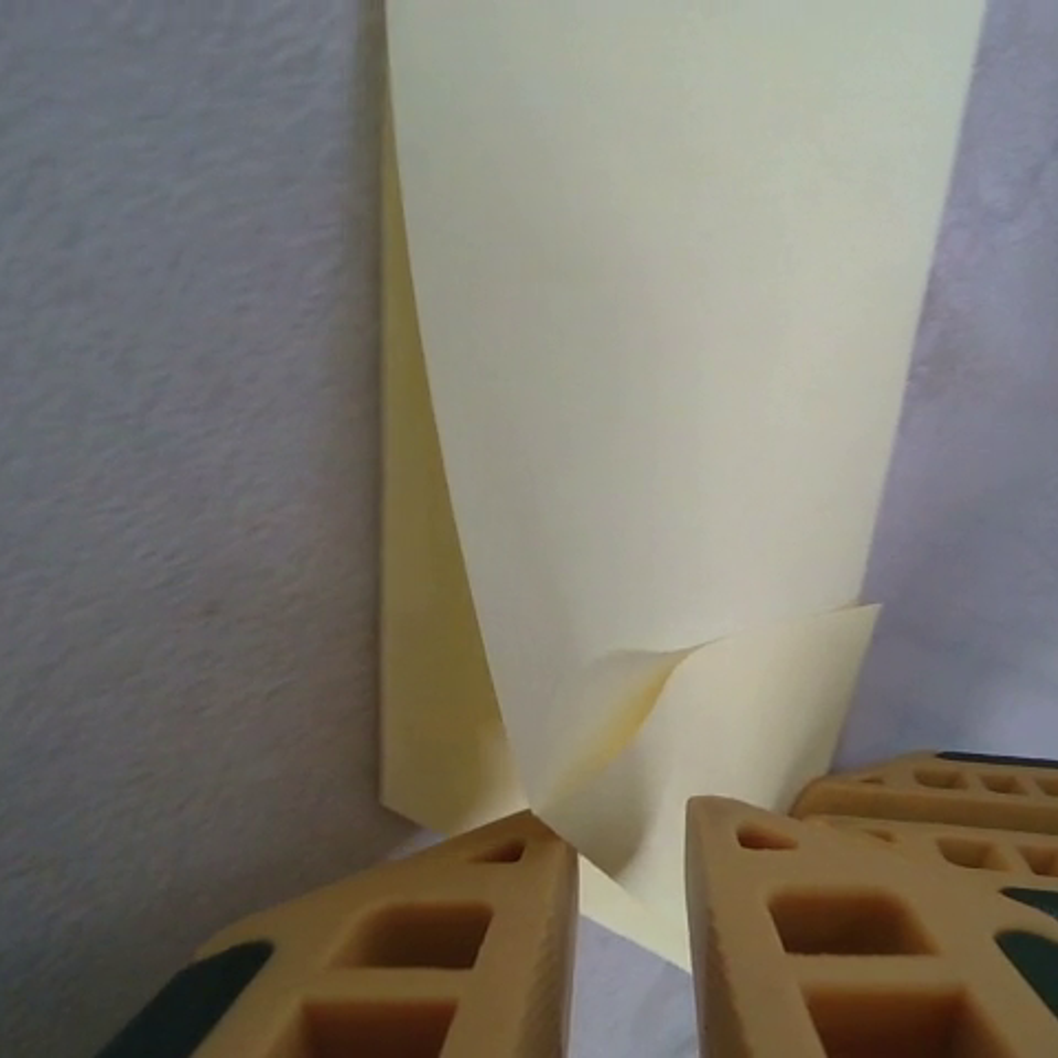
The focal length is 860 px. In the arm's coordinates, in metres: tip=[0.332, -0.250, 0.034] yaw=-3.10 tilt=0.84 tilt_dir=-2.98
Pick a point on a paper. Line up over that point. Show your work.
Paper: at (673, 203)
Going straight down, the gripper lands at: (534, 779)
Offset right in the picture: about 0.025 m
Offset up in the picture: about 0.065 m
Picture right, in the arm's axes = (cos(yaw), sin(yaw)) = (cos(-3.10), sin(-3.10)) = (-0.999, -0.042)
Picture up, in the arm's axes = (-sin(yaw), cos(yaw)) = (0.042, -0.999)
Move = offset right * picture right + offset up * picture up = 0.025 * (-0.999, -0.042) + 0.065 * (0.042, -0.999) = (-0.022, -0.066) m
New position = tip + move = (0.332, -0.250) + (-0.022, -0.066) = (0.310, -0.316) m
Length of the move = sqrt((-0.022)^2 + (-0.066)^2) = 0.070 m
Lined up before moving (within 0.02 m)? 0.070 >= 0.02, so no
